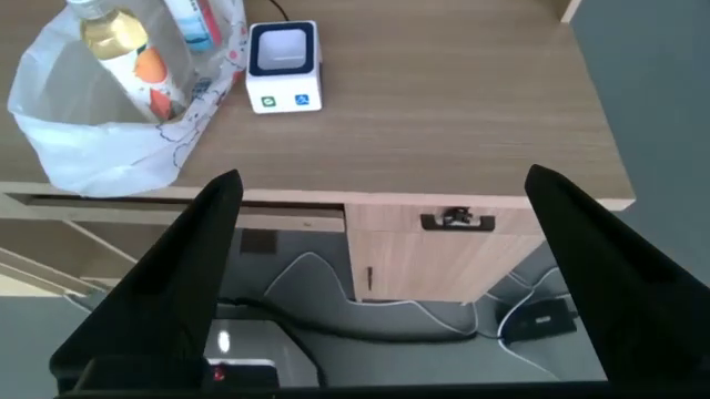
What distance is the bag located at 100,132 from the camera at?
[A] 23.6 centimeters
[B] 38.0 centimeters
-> [B]
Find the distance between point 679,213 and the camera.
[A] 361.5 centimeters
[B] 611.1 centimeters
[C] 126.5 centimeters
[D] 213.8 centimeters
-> [C]
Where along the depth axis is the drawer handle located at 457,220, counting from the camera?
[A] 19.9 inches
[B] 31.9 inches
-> [A]
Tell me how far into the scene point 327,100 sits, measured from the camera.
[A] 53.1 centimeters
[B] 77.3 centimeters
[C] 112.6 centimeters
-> [A]
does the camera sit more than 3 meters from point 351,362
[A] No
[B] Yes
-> [A]
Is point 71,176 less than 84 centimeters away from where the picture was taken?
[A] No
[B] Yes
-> [B]
